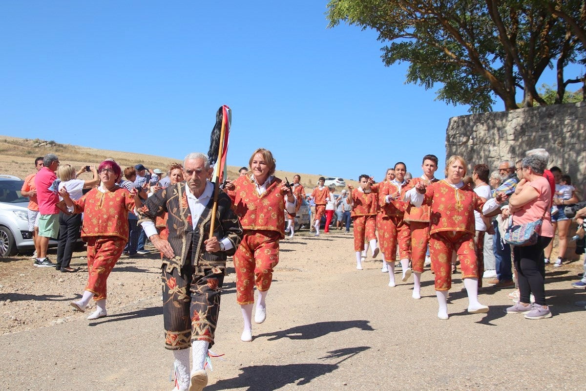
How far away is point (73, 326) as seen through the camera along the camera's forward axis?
7.05m

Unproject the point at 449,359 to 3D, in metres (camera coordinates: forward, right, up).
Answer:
(5.15, 1.40, -1.47)

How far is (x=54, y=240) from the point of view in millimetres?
12586

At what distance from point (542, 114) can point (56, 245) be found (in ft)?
35.3

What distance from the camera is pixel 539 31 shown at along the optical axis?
13164mm

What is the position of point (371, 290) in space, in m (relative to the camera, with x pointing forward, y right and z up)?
(9.27, 1.27, -1.53)

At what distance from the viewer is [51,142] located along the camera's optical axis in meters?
62.8

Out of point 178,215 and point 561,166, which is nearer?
point 178,215

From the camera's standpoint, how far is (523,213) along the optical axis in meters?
6.82

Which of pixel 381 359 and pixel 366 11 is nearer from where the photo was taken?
pixel 381 359

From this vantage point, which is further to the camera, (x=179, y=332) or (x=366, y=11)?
(x=366, y=11)

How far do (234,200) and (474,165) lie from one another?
7325 mm

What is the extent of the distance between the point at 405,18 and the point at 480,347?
9.96 m

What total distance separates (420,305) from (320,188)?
14.1 meters

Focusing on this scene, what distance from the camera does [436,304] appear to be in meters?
7.93

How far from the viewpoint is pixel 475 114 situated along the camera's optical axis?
481 inches

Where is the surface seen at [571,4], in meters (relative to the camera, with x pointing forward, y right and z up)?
(12.20, 5.91, 4.06)

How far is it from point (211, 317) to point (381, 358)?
70.3 inches

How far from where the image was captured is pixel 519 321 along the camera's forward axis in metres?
6.67

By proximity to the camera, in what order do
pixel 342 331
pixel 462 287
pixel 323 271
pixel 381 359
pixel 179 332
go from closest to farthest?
pixel 179 332 → pixel 381 359 → pixel 342 331 → pixel 462 287 → pixel 323 271

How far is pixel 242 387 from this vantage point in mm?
4594

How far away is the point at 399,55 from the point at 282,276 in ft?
21.6

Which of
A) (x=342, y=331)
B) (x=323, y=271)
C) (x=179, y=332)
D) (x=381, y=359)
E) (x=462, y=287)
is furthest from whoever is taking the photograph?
(x=323, y=271)
